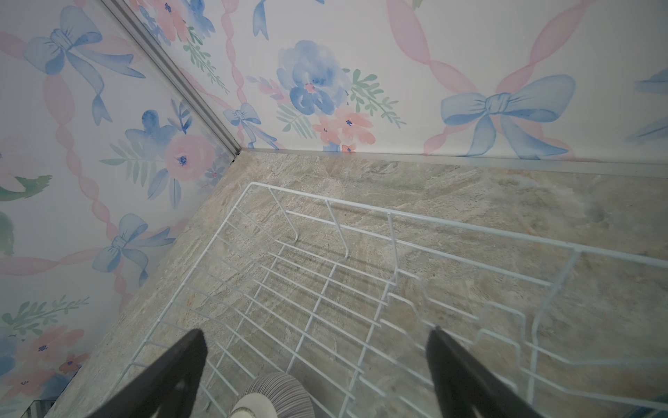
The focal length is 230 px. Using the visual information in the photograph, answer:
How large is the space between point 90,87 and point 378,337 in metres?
0.72

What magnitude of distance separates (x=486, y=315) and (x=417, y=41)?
0.33 meters

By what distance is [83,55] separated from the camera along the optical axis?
489mm

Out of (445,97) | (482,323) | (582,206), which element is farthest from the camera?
(445,97)

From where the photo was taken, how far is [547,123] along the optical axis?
0.31 meters

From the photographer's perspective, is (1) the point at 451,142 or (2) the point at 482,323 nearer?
(2) the point at 482,323

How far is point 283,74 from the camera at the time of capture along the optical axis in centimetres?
46.1

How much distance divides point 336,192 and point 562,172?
327 millimetres

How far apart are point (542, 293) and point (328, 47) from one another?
16.51 inches

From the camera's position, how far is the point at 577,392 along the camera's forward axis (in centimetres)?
20.8

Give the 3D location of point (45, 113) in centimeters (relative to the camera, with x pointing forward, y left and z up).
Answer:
(45.7, 53.0, 17.8)

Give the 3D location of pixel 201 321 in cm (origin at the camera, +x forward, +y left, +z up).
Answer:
(43.2, 21.1, -19.3)

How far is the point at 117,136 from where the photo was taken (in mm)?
551

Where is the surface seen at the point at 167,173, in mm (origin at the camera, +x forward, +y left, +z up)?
(650, 412, 94)

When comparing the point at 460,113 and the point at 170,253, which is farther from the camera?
the point at 170,253

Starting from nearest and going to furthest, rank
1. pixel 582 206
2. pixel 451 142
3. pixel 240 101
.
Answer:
pixel 582 206 → pixel 451 142 → pixel 240 101

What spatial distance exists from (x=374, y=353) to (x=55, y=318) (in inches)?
27.10

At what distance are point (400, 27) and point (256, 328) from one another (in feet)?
1.51

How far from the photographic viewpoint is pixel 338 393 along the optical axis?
28.3cm

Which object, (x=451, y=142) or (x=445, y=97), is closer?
(x=445, y=97)

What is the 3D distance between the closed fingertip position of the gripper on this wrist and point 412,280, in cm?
26.2

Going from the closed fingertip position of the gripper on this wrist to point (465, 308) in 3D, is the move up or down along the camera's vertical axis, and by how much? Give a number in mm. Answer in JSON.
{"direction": "down", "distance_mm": 59}

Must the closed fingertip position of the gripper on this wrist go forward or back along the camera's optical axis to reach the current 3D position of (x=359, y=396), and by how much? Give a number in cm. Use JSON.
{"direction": "forward", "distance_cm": 17.8}

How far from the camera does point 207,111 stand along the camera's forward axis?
68.4 cm

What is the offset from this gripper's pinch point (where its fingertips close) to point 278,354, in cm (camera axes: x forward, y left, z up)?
(24.5, 5.3, -14.6)

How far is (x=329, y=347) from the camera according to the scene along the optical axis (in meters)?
0.32

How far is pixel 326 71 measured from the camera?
414mm
